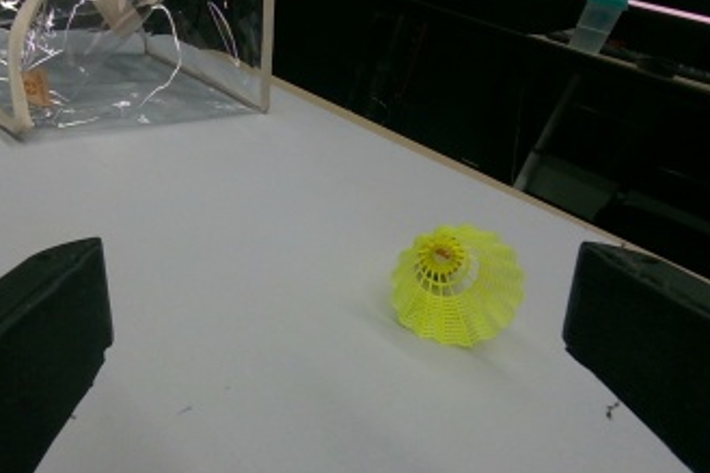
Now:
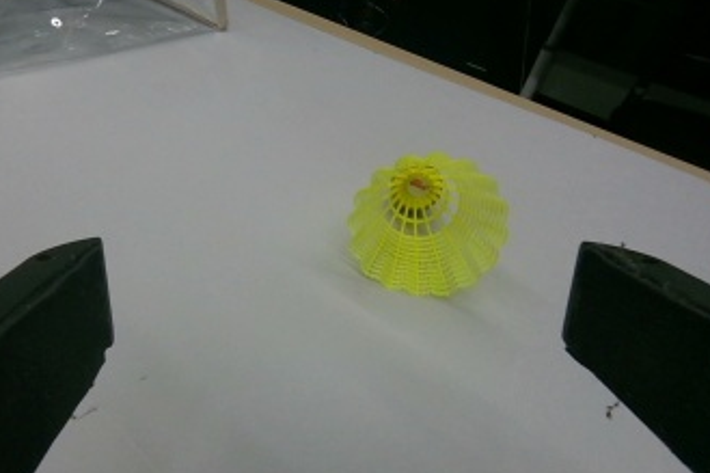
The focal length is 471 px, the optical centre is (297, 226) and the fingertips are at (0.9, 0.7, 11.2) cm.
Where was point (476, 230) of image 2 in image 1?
[494, 292]
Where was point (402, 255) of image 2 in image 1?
[430, 311]
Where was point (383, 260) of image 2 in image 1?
[415, 313]
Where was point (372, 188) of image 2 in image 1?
[411, 251]
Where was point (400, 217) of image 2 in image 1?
[427, 279]
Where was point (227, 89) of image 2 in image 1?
[273, 163]
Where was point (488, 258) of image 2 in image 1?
[506, 316]
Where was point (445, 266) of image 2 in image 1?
[467, 322]
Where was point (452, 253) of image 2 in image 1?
[473, 312]
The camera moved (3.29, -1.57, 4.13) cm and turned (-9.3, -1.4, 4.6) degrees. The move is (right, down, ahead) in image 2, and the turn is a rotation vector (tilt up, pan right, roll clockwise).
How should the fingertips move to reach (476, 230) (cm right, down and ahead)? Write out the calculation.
Match in image 1: (494, 292)
Lens distortion: small
Corrected for the turn = (494, 292) rotated by (9.3, 1.4, -4.6) degrees = (508, 199)
Disparity in x = 508 − 476 = 32 px
Pixels from centre = 508 − 297 = 211 px
Depth = (focal length × move right − pixels from centre × move ahead) ÷ disparity = (471 × 3.29 − 211 × 4.13) ÷ 32 = (1549.59 − 871.43) ÷ 32 = 678.16 ÷ 32 = 21.2 cm
Right of the camera = (x − centre x) × depth ÷ focal length = (476 − 297) × 21.2 ÷ 471 = 8.1 cm
Down from the camera = (y − centre y) × depth ÷ focal length = (230 − 226) × 21.2 ÷ 471 = 0.2 cm
Offset = (right, down, depth) − fingertips = (8.1, 0.2, 21.2) − (0.9, 0.7, 11.2) = (7.2, -0.5, 10.0) cm
Between the fingers? no
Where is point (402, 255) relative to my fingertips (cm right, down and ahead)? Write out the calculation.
Match in image 1: (430, 311)
Lens distortion: small
Corrected for the turn = (430, 311) rotated by (9.3, 1.4, -4.6) degrees = (444, 223)
Disparity in x = 444 − 402 = 42 px
Pixels from centre = 444 − 297 = 147 px
Depth = (focal length × move right − pixels from centre × move ahead) ÷ disparity = (471 × 3.29 − 147 × 4.13) ÷ 42 = (1549.59 − 607.11) ÷ 42 = 942.48 ÷ 42 = 22.4 cm
Right of the camera = (x − centre x) × depth ÷ focal length = (402 − 297) × 22.4 ÷ 471 = 5.0 cm
Down from the camera = (y − centre y) × depth ÷ focal length = (255 − 226) × 22.4 ÷ 471 = 1.4 cm
Offset = (right, down, depth) − fingertips = (5.0, 1.4, 22.4) − (0.9, 0.7, 11.2) = (4.1, 0.7, 11.2) cm
Between the fingers? no
